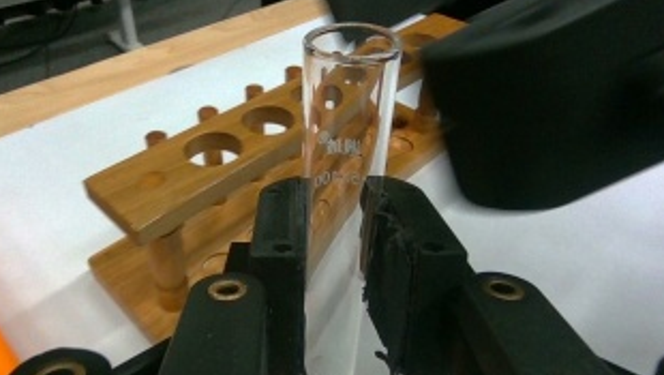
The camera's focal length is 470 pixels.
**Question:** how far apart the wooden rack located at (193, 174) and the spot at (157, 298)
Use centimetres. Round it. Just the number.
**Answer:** 7

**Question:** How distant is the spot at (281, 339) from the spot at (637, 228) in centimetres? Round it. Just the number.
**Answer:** 29

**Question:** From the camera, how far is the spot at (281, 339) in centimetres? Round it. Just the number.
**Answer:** 8

